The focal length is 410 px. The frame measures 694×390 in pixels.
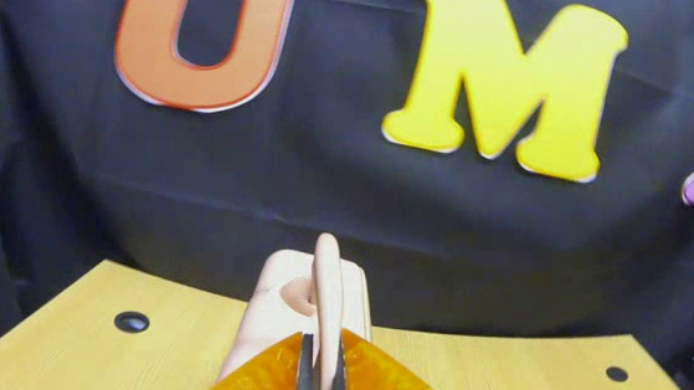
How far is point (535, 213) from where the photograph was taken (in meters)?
0.554

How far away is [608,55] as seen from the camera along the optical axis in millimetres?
480

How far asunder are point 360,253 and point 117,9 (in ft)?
1.901

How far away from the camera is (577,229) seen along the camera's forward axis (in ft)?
1.844

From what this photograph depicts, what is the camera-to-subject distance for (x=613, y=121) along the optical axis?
1.675 feet

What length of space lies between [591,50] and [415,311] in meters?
0.545

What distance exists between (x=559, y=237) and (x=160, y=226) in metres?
0.634

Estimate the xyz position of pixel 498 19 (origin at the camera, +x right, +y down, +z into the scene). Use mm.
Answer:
(215, -273, 475)

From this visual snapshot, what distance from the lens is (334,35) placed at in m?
0.498

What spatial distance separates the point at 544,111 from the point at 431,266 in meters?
0.311

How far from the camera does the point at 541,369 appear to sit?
53.8 cm

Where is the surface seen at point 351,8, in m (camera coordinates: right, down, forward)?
(0.009, -0.288, 0.486)

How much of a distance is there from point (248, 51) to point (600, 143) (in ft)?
1.797

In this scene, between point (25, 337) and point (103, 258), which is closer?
point (25, 337)

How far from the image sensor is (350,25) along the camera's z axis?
49.3 cm

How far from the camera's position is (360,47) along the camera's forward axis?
19.72 inches

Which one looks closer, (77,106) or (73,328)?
(73,328)

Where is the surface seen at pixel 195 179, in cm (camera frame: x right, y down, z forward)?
(-22.4, -2.4, 55.8)

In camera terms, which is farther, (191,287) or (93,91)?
(191,287)

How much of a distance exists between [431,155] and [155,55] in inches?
17.17

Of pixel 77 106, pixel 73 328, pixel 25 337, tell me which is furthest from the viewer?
pixel 77 106

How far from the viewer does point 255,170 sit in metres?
0.554

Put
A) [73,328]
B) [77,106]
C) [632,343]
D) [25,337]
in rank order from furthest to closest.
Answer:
[632,343] > [77,106] > [73,328] > [25,337]
